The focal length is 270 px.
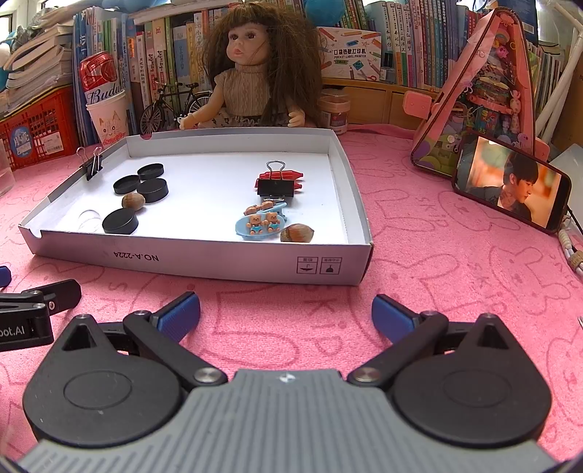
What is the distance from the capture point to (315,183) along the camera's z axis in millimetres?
280

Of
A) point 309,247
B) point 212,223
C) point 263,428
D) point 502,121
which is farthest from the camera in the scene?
point 502,121

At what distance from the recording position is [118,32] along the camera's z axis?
336 millimetres

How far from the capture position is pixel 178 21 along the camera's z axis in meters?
0.362

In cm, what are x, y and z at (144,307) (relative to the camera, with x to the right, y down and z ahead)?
(-9.1, 4.9, 15.1)

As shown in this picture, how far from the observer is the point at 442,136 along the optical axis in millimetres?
289

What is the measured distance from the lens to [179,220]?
22.6 centimetres

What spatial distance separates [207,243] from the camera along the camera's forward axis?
15.3 cm

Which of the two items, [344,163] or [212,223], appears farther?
[344,163]

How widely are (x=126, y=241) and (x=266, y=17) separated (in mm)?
325

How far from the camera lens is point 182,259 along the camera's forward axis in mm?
162

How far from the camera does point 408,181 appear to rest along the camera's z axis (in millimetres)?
299

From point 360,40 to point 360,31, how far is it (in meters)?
0.020

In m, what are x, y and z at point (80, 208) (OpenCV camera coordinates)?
(-0.231, -0.026, 0.237)

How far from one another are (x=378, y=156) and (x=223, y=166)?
210 millimetres

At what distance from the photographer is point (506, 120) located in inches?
9.53

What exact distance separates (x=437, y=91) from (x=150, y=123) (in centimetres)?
58.3

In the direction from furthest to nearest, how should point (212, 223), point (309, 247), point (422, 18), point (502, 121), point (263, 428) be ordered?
point (422, 18), point (502, 121), point (212, 223), point (309, 247), point (263, 428)

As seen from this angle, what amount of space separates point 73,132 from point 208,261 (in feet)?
1.705

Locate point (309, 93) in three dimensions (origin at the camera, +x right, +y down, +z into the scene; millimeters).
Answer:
(31, -197, 351)

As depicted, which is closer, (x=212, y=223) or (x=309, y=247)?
(x=309, y=247)

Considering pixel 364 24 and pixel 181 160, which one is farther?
pixel 364 24

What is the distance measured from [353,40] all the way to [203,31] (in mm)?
270
